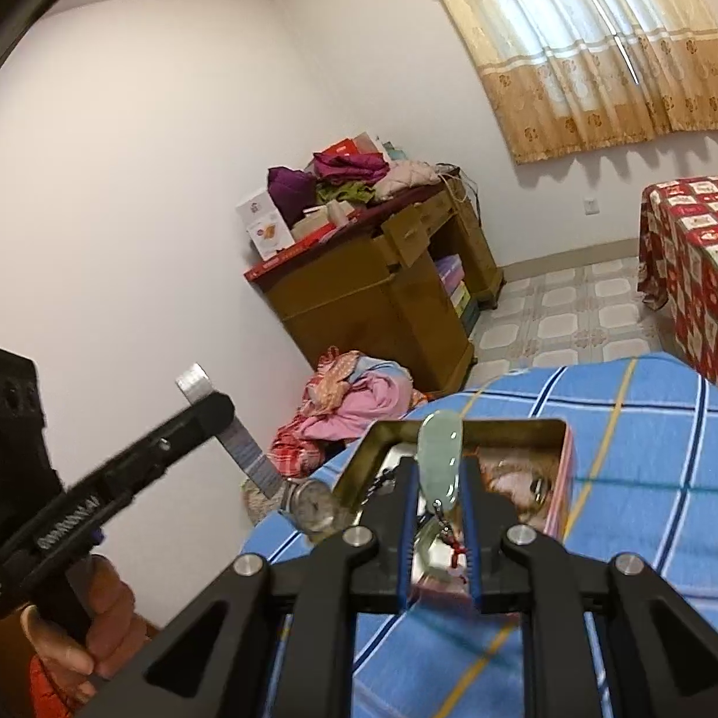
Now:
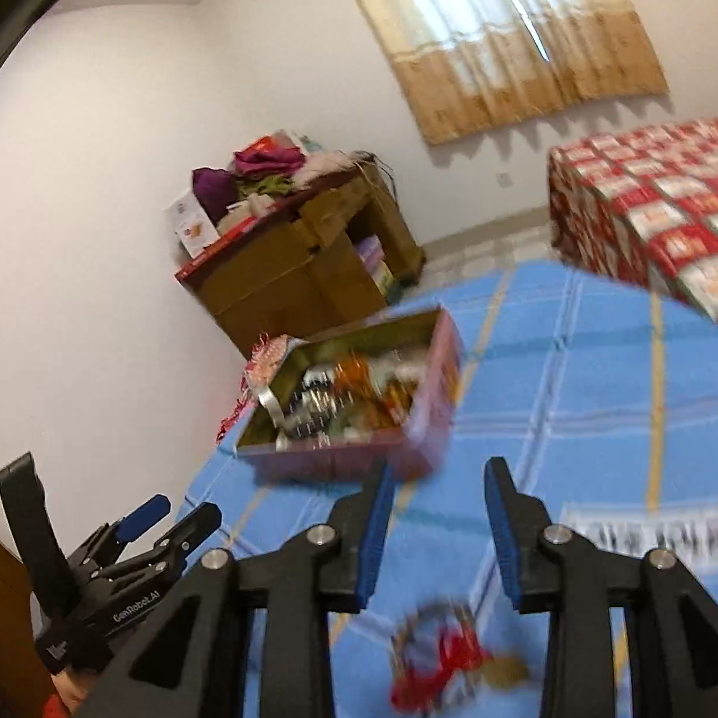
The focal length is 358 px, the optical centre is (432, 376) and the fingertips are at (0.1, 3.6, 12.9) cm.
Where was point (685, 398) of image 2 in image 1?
out of view
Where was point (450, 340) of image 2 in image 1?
[569, 463]
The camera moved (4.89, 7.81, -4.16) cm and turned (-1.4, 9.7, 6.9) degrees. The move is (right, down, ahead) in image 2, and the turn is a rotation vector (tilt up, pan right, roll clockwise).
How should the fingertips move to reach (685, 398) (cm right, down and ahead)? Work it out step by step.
Same point in image 1: out of view, so can't triangulate
Depth by eye ~ 17.9 cm
Right of the camera ~ 15.5 cm
Down from the camera ~ 1.4 cm
Offset = (right, down, depth) - fingertips = (15.5, 1.4, 17.9) - (0.1, 3.6, 12.9) = (15.4, -2.2, 5.0) cm
If I closed now, would that point be between the fingertips? no
